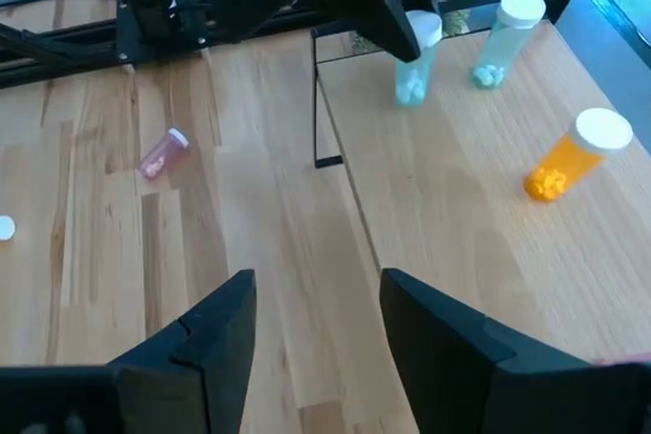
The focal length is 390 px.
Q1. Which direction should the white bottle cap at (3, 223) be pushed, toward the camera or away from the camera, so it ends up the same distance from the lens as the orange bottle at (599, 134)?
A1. toward the camera

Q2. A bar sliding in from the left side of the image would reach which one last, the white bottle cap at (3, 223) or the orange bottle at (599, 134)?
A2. the orange bottle

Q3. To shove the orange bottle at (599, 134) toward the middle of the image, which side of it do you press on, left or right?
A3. right

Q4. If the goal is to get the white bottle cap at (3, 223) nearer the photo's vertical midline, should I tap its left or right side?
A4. left

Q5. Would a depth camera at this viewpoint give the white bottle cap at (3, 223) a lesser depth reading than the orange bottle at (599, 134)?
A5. no

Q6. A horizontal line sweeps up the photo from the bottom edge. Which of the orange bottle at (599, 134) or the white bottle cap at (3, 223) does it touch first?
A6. the white bottle cap

